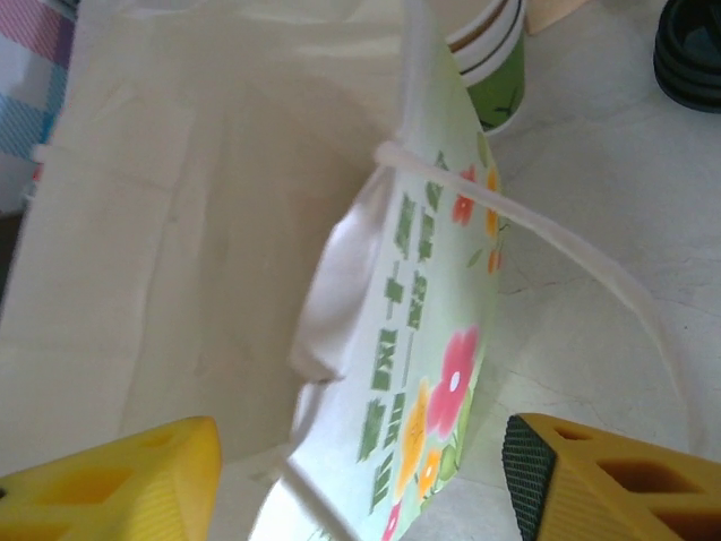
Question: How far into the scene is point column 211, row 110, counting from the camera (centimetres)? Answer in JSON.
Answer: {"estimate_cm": 20.3}

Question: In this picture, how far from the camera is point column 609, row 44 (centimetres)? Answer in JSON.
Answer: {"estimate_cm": 33.0}

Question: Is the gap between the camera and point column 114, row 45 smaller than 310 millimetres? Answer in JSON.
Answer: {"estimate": true}

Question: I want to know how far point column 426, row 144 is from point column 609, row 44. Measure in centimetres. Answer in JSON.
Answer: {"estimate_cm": 26.8}

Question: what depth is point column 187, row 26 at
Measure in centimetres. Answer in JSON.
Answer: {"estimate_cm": 17.1}

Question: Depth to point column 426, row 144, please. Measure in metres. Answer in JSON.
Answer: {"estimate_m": 0.156}

